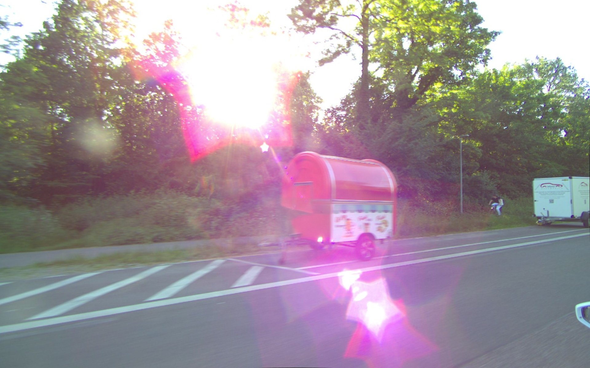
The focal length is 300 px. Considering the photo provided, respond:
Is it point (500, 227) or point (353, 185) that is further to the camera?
point (500, 227)

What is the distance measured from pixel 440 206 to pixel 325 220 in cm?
1612

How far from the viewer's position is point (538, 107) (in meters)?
31.9

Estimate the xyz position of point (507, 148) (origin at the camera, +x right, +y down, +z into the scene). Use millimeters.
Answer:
(20670, -3528, 29804)

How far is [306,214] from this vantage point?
6.94m

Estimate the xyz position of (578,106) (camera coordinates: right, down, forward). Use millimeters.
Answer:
(41664, -11291, 44770)

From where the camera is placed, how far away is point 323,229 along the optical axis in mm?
6337

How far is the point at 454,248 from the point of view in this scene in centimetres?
818

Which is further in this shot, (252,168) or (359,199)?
(252,168)

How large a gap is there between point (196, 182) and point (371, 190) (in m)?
17.3

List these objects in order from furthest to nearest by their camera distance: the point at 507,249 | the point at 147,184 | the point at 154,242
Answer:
the point at 147,184
the point at 154,242
the point at 507,249

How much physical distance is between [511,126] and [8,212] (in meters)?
38.9

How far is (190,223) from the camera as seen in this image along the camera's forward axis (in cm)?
1113

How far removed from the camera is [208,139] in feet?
88.2

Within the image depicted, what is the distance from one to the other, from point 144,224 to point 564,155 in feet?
125

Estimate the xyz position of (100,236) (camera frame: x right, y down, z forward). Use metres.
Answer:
(-6.33, 1.55, 9.73)

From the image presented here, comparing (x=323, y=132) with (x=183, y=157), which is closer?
(x=323, y=132)

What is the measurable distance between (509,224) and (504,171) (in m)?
17.4

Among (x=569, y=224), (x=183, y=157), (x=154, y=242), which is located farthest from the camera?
(x=183, y=157)

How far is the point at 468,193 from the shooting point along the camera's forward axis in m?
23.1

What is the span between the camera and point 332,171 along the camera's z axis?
258 inches

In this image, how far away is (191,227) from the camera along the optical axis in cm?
1078

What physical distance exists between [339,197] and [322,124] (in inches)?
474
